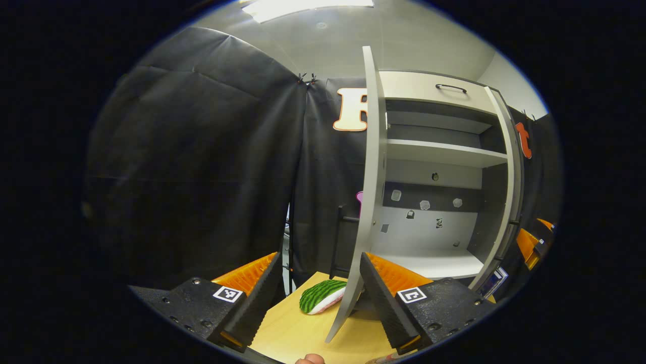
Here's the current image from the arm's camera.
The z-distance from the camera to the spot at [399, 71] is 0.363 metres.
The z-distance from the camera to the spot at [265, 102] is 0.557 metres.
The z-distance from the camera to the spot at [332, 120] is 0.791 metres.
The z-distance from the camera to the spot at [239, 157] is 0.486 metres.
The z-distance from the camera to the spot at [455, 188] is 0.509 metres.
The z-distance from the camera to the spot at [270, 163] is 0.632 metres.
